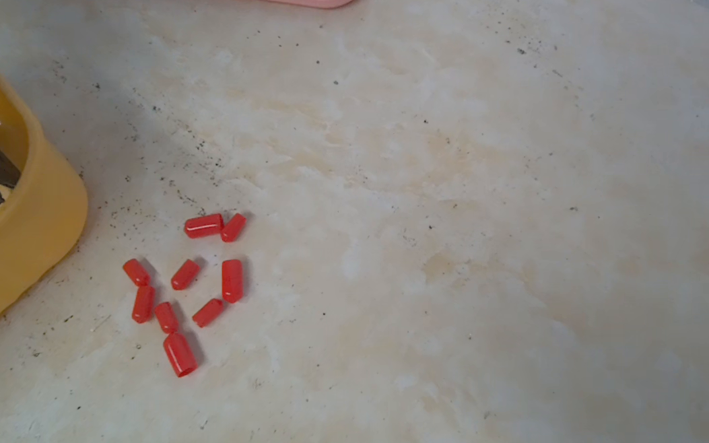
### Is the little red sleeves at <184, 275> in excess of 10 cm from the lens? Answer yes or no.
Yes.

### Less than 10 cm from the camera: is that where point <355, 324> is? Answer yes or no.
No.

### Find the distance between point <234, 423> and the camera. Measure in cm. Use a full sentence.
Point <234, 423> is at a depth of 25.0 cm.

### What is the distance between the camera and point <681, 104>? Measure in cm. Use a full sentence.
Measured from the camera, point <681, 104> is 30.3 cm away.

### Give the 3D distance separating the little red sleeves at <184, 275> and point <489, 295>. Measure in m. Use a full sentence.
The vector from the little red sleeves at <184, 275> to point <489, 295> has a length of 0.183 m.

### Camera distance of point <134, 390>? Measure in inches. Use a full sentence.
Looking through the camera, point <134, 390> is about 10.3 in away.

